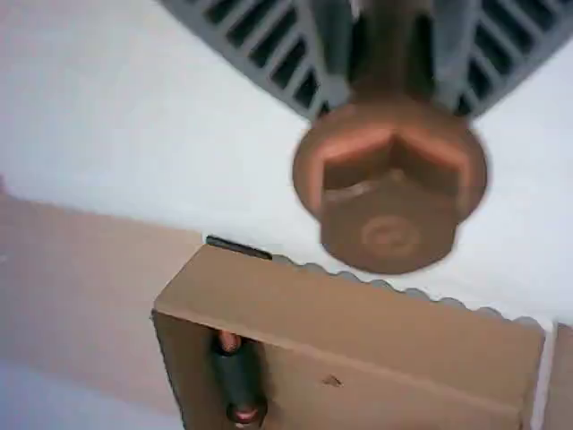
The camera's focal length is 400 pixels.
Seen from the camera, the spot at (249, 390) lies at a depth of 23.2 cm.
